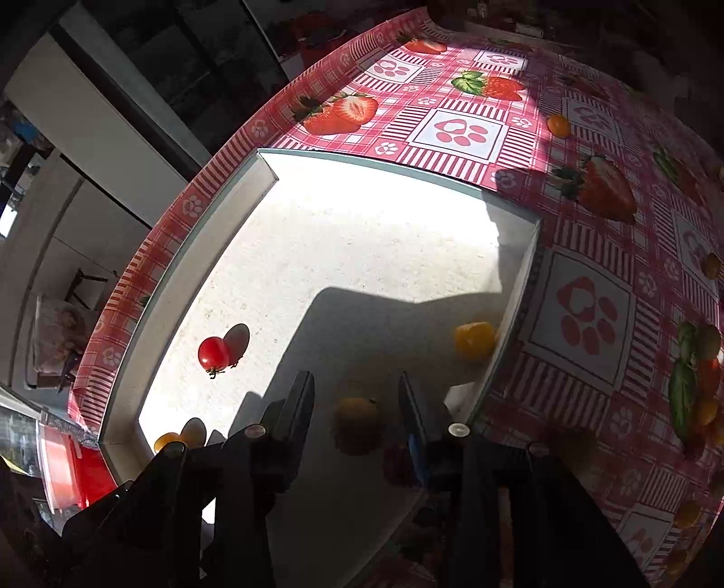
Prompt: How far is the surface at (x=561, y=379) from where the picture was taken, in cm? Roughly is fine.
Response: 11

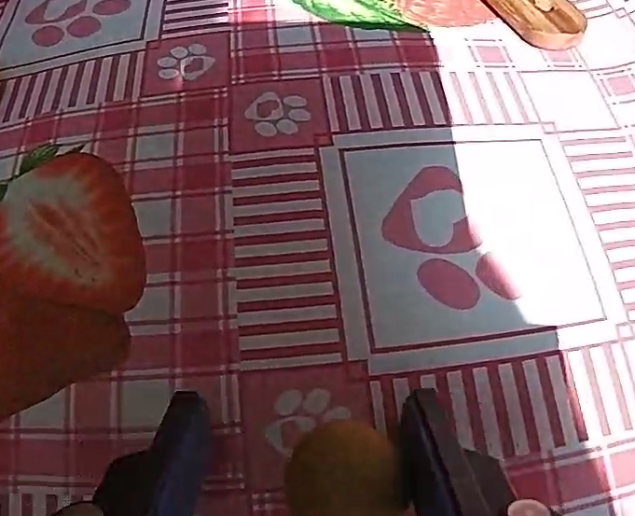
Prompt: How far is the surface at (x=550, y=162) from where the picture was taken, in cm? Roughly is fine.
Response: 16

